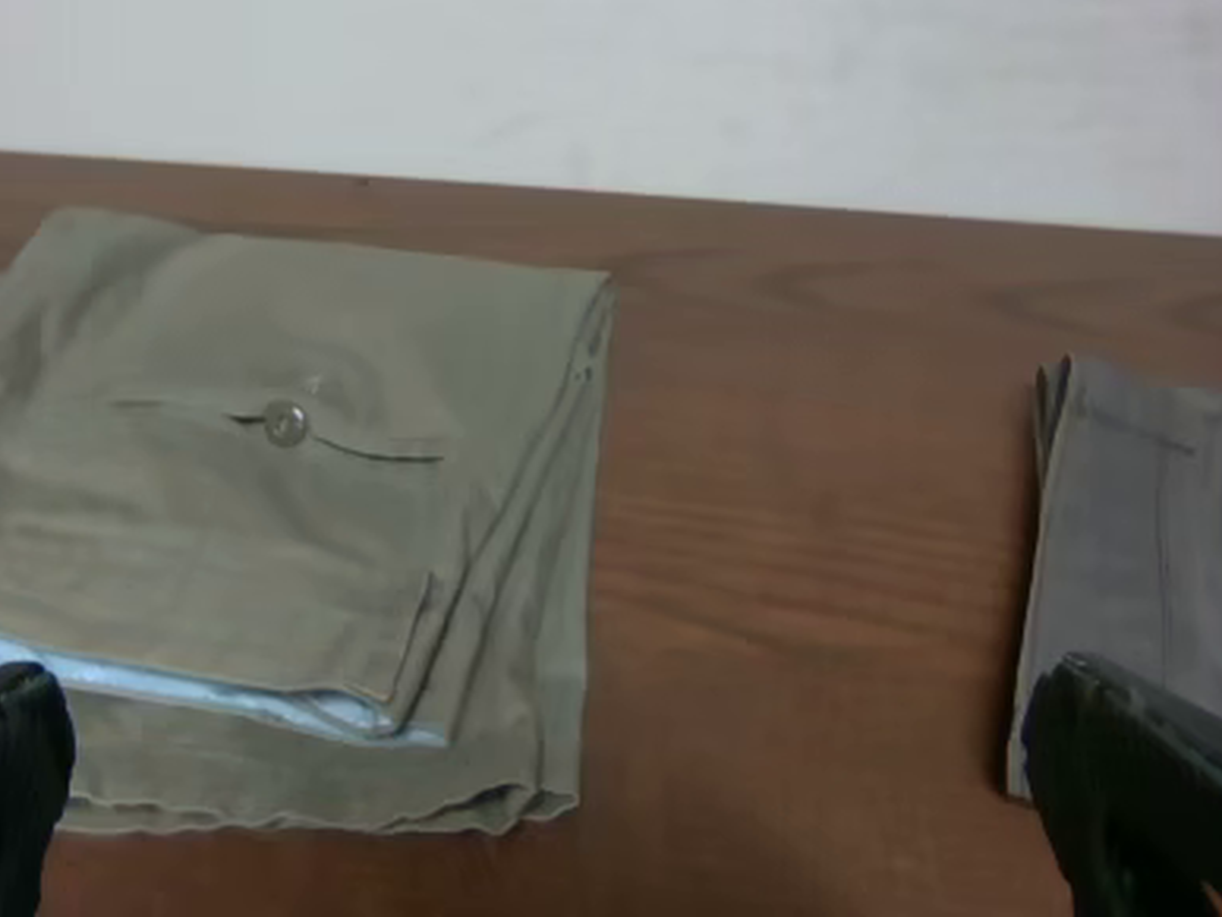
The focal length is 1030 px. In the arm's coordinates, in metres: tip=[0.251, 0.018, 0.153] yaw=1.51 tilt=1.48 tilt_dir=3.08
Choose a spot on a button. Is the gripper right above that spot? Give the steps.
Button: pixel (281, 414)
Going straight down, the gripper lands: below the image
Error right in the image ~ -0.093 m
Error up in the image ~ 0.241 m
Image right, in the arm's axes = (cos(yaw), sin(yaw)) = (cos(1.51), sin(1.51)) = (0.061, 0.998)
Image up, in the arm's axes = (-sin(yaw), cos(yaw)) = (-0.998, 0.061)
Move = error right * image right + error up * image up = -0.093 * (0.061, 0.998) + 0.241 * (-0.998, 0.061) = (-0.246, -0.078) m
Target = tip + move = (0.251, 0.018) + (-0.246, -0.078) = (0.005, -0.060) m
Length of the move = sqrt((-0.246)**2 + (-0.078)**2) = 0.258 m
Lined up (within 0.02 m)? 0.258 >= 0.02, so no
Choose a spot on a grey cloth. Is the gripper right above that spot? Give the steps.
Grey cloth: pixel (80, 508)
Going straight down, the gripper lands: below the image
Error right in the image ~ -0.145 m
Error up in the image ~ 0.188 m
Image right, in the arm's axes = (cos(yaw), sin(yaw)) = (cos(1.51), sin(1.51)) = (0.061, 0.998)
Image up, in the arm's axes = (-sin(yaw), cos(yaw)) = (-0.998, 0.061)
Move = error right * image right + error up * image up = -0.145 * (0.061, 0.998) + 0.188 * (-0.998, 0.061) = (-0.196, -0.133) m
Target = tip + move = (0.251, 0.018) + (-0.196, -0.133) = (0.055, -0.115) m
Length of the move = sqrt((-0.196)**2 + (-0.133)**2) = 0.237 m
Lined up (within 0.02 m)? 0.237 >= 0.02, so no
